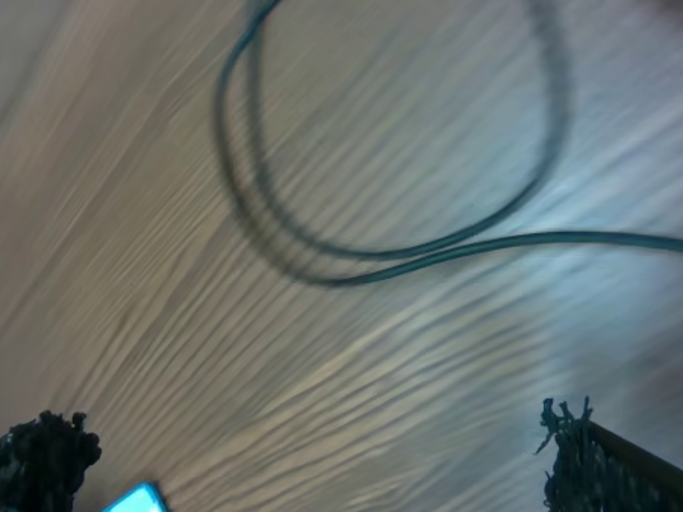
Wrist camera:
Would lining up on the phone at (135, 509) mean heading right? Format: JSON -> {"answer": false}
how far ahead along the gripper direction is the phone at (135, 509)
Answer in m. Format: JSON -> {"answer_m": 0.168}
